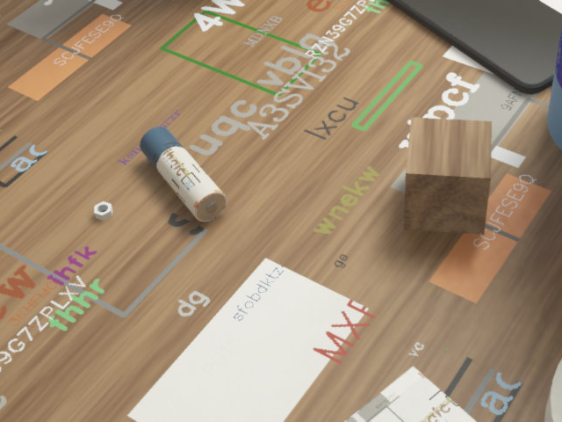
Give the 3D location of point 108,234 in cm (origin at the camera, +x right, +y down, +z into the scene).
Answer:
(-10.0, 1.3, 55.2)

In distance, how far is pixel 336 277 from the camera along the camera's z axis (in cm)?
51.7

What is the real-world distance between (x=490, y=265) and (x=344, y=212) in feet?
0.29

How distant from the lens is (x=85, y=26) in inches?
27.23

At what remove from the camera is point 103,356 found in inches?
19.44

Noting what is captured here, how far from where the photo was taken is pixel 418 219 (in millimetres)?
529

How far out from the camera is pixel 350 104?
0.61 metres

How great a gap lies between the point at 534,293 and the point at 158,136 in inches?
9.38

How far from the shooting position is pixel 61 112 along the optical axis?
0.63 m

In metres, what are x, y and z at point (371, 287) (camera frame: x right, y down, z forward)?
(0.049, 0.041, 0.510)

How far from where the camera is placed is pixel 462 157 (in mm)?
508

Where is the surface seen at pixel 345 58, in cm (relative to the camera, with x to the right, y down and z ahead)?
(4.4, -10.4, 64.5)

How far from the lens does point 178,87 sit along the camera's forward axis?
637 mm

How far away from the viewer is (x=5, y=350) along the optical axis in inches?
19.74
